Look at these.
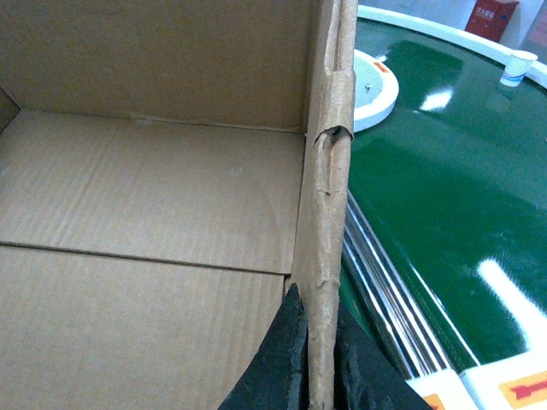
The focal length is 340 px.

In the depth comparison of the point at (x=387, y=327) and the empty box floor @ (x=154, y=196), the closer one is the empty box floor @ (x=154, y=196).
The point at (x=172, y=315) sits 0.245 m from the camera.
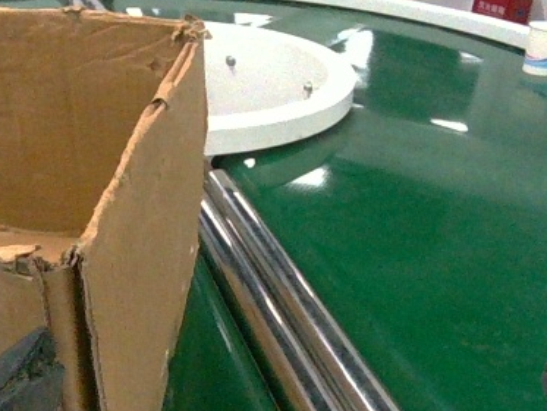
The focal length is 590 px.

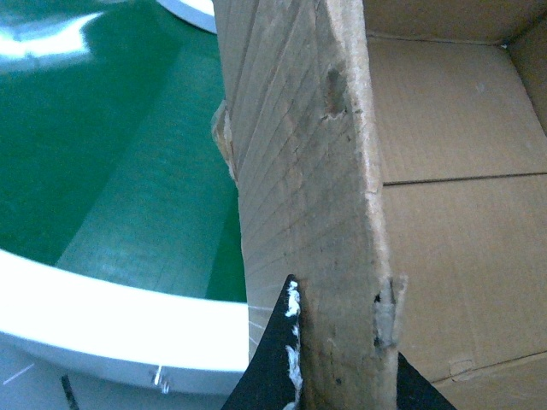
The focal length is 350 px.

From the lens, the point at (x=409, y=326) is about 0.254 m away.
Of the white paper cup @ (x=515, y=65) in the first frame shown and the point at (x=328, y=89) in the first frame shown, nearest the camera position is the point at (x=328, y=89) in the first frame shown.
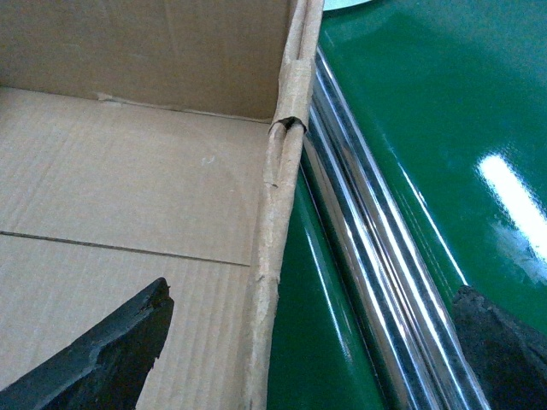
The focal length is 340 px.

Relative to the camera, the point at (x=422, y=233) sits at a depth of 0.306 m.
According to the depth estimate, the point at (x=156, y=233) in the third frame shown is 0.410 m from the camera.
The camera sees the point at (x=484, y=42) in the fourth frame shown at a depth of 0.444 m.
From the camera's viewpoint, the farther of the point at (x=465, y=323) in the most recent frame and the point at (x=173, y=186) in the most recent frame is the point at (x=173, y=186) in the most recent frame.
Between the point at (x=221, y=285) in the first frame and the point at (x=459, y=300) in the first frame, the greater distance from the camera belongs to the point at (x=459, y=300) in the first frame.
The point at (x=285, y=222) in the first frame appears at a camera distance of 0.284 m.
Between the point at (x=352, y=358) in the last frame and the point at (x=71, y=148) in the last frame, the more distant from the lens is the point at (x=71, y=148) in the last frame.
